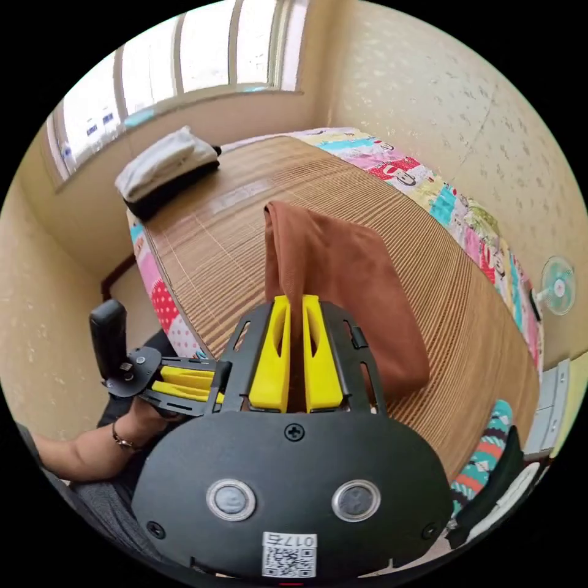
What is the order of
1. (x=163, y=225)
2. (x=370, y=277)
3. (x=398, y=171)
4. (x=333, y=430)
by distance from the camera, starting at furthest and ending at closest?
(x=398, y=171) > (x=163, y=225) > (x=370, y=277) > (x=333, y=430)

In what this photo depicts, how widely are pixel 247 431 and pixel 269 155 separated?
872 mm

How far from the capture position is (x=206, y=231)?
383 millimetres

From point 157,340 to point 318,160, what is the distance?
0.867 metres

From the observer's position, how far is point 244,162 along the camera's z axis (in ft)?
1.823

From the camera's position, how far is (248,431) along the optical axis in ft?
0.144

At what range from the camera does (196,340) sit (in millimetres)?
275

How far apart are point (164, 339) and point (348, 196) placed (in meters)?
0.658

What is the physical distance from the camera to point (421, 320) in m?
0.323

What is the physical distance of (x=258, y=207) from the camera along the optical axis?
43.0cm

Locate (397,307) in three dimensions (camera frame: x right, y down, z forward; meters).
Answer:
(0.195, 0.013, 0.276)

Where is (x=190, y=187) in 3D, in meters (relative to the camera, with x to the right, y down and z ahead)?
(-0.361, -0.404, 0.472)

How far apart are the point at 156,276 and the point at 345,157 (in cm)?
94.4

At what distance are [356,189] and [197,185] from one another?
22.26 inches

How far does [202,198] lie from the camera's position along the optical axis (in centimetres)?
44.4

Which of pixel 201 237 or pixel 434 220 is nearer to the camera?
pixel 201 237

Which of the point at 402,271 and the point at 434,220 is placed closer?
the point at 402,271

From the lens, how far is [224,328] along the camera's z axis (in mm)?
289

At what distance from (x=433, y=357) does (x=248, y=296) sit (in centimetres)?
41.8

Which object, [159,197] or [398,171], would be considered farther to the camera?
[398,171]

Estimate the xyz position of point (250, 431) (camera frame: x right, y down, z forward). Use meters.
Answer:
(-0.013, 0.042, 0.044)

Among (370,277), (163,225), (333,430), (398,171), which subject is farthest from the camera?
(398,171)

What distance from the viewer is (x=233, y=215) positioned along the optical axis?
41.3 cm
